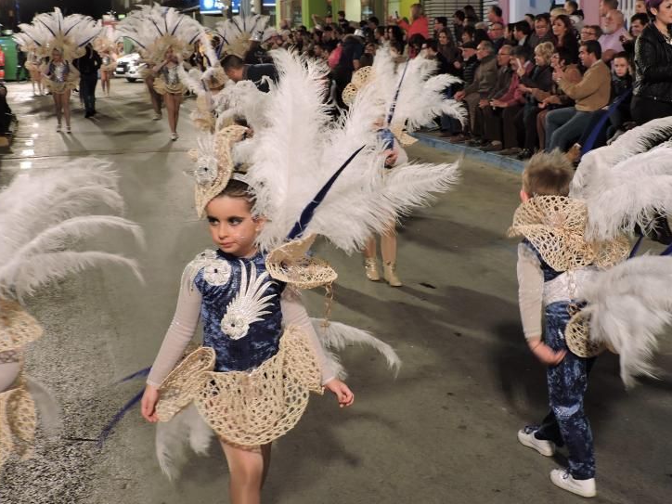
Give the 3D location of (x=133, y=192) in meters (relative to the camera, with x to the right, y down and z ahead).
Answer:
(-2.74, -0.81, 12.44)

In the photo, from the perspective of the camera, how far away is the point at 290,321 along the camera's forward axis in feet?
11.6

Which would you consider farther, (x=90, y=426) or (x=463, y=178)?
(x=463, y=178)

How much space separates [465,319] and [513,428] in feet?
6.40

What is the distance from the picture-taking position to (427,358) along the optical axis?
239 inches

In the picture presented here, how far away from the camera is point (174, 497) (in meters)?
4.30

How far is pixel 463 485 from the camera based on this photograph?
4318 mm

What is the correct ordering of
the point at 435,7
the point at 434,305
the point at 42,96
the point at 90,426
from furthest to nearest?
the point at 42,96 > the point at 435,7 > the point at 434,305 > the point at 90,426

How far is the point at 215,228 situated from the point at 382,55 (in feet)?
14.4

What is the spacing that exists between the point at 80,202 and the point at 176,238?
20.5 feet

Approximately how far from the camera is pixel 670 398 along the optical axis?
5.27 metres

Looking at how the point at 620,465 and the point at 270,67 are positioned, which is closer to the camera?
the point at 620,465

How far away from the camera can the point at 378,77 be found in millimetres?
7296

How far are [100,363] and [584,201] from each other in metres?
3.55

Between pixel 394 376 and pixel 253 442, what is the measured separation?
2.48 metres

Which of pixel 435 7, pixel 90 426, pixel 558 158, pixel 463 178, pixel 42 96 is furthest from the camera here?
pixel 42 96

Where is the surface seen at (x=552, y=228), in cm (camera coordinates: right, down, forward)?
(95, -10, 398)

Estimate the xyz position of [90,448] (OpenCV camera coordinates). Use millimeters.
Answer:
(-1290, 1034, 4866)

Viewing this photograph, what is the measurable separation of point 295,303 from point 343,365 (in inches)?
98.5

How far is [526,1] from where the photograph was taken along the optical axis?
64.4ft

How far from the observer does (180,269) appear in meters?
8.48

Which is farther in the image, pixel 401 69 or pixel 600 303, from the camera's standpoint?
pixel 401 69

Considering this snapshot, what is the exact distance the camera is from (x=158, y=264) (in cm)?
863
